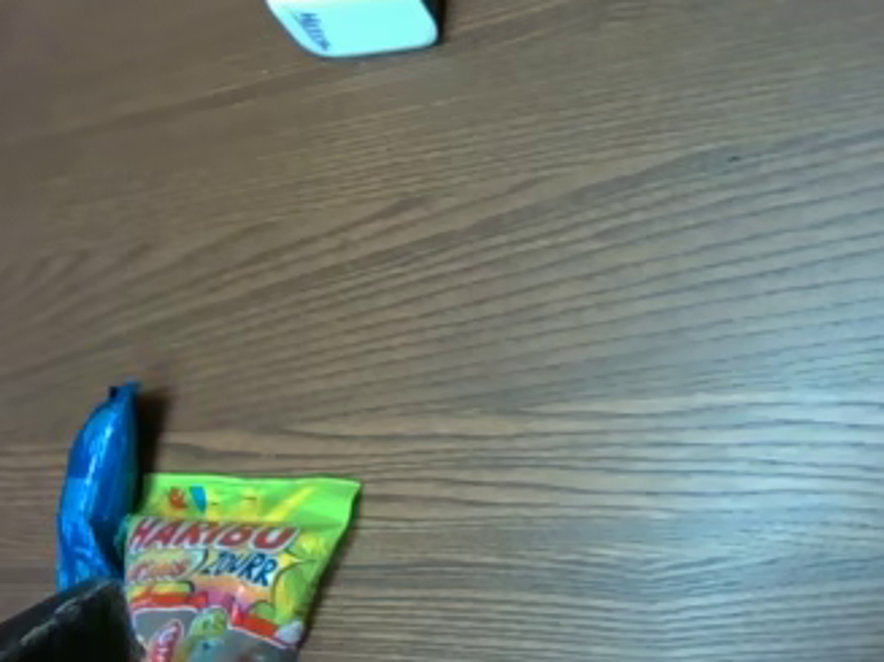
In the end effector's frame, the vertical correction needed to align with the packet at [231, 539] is 21 centimeters down.
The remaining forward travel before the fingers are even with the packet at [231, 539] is 27 centimeters.
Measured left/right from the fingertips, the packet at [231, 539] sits 16 centimeters left.
